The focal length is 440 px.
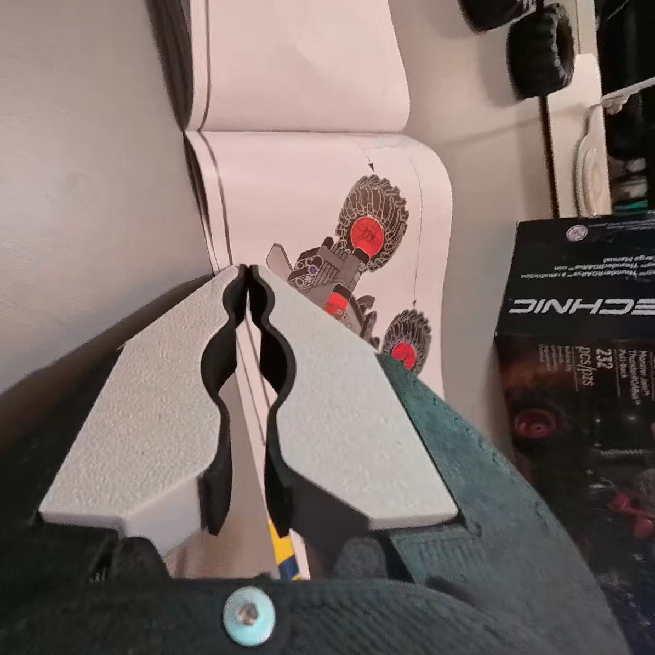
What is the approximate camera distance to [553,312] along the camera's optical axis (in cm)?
30.6

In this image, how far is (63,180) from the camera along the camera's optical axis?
4.09 inches

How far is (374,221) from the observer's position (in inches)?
7.56

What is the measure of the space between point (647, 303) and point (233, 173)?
0.250 m

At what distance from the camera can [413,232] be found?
0.695ft

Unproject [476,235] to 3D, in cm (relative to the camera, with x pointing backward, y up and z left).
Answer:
(-29.5, 5.9, -8.8)

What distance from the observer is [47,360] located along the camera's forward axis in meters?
0.104

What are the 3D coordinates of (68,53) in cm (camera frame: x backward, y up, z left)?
(-10.3, 7.3, 6.9)

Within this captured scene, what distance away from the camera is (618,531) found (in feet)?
1.083

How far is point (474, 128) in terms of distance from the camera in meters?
0.289

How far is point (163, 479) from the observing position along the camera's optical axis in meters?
0.066

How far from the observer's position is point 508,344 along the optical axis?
1.045 feet

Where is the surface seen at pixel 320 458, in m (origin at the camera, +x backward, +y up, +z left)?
(-0.074, -0.021, 0.002)
